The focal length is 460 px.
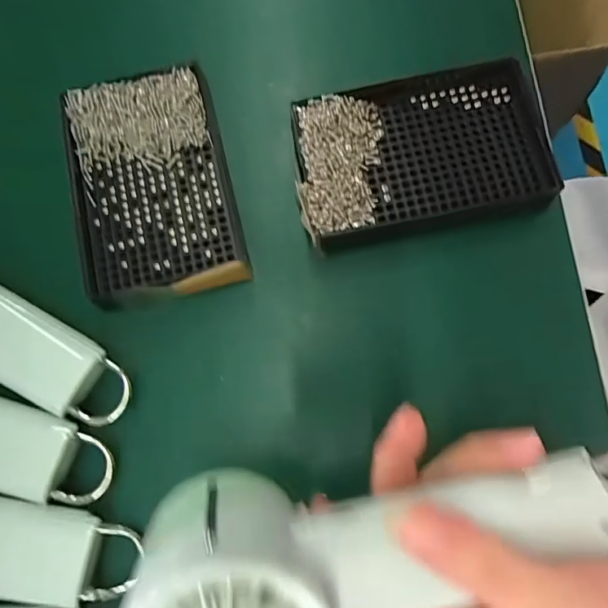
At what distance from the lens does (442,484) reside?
0.562ft

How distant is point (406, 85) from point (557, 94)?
0.584 m

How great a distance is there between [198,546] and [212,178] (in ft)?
0.670

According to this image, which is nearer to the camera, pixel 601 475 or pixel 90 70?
pixel 601 475

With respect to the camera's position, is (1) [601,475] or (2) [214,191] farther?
(2) [214,191]

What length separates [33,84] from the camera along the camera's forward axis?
0.559m

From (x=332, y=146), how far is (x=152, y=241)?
0.118 meters

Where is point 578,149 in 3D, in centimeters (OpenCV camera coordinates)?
(64.7, -36.4, 108.9)

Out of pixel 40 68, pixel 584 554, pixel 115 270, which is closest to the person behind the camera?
pixel 584 554

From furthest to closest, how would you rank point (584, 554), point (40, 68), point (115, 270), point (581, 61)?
point (581, 61) → point (40, 68) → point (115, 270) → point (584, 554)

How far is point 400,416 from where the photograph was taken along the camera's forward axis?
0.560 feet

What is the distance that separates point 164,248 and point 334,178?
0.106 meters

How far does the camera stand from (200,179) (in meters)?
0.277

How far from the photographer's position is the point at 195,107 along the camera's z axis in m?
0.284

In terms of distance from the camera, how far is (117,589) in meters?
0.230

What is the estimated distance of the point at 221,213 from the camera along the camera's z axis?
272mm

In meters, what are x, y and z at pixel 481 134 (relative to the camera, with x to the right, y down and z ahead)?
(0.105, -0.101, 0.275)

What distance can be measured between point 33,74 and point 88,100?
362 mm

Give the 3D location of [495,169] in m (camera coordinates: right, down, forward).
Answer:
(0.111, -0.078, 0.269)

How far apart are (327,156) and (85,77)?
0.491 meters

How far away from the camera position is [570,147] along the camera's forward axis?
1.094 m

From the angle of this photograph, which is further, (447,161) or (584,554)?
(447,161)

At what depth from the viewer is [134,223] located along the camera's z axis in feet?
0.893
